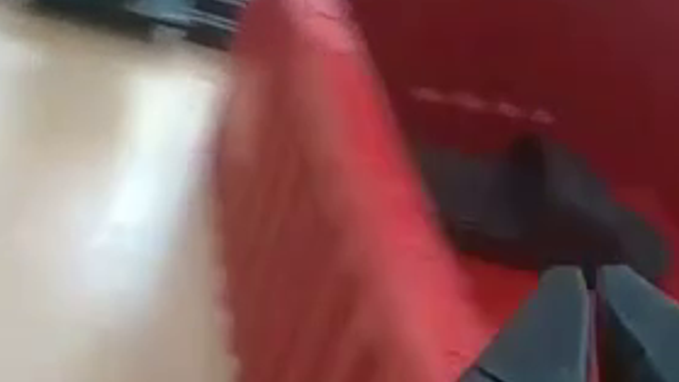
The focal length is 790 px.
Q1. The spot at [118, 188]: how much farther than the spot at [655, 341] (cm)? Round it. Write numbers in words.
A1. Forty-three centimetres.

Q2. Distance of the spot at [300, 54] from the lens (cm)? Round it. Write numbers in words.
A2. Twenty-nine centimetres.

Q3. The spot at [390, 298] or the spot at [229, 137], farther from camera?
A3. The spot at [229, 137].

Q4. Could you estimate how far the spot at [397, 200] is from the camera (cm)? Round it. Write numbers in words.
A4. Twenty-two centimetres.

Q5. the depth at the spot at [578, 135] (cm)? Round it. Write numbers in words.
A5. Sixty-four centimetres.

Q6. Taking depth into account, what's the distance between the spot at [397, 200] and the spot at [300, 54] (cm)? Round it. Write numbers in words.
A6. Nine centimetres.

